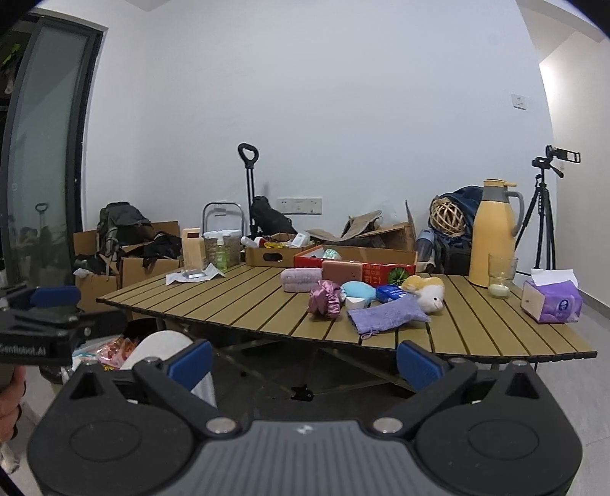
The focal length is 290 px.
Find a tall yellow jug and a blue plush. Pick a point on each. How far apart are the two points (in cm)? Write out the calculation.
Tall yellow jug: at (494, 229), depth ~ 63.3 cm
Blue plush: at (352, 288), depth ~ 61.7 cm
Gap in the image plane ~ 43.0 cm
Depth gap = 63.3 - 61.7 = 1.6 cm
Straight-line distance = sqrt(gap in the image plane**2 + depth gap**2) = sqrt(43.0**2 + 1.6**2) = 43.0 cm
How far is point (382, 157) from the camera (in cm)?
131.6
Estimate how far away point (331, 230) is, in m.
1.477
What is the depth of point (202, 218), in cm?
165.5
